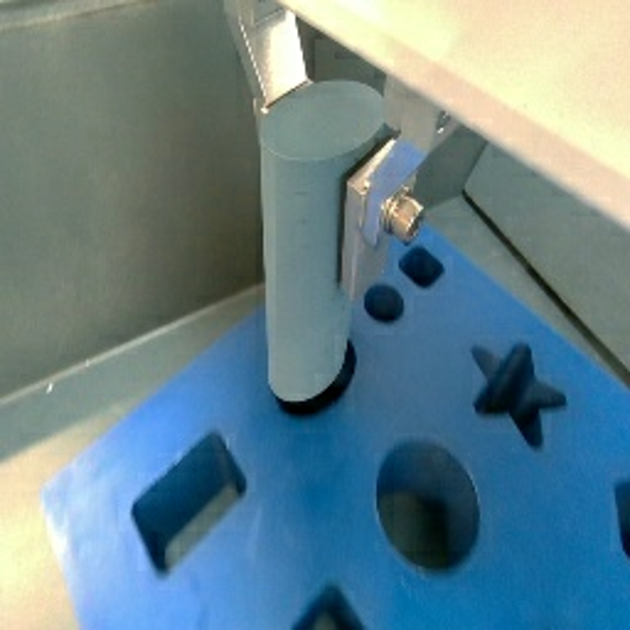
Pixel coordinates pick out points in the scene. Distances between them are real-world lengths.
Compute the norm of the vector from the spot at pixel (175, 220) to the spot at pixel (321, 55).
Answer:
4.7 inches
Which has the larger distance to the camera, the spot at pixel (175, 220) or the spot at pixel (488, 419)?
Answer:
the spot at pixel (175, 220)
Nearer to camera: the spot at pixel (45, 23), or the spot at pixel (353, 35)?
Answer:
the spot at pixel (353, 35)
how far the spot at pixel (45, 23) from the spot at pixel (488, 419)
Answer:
9.8 inches
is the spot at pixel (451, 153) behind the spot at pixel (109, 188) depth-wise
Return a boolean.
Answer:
true
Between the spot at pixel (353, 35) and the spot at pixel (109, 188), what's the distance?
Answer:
7.2 inches
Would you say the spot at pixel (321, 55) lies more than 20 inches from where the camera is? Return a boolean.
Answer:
false
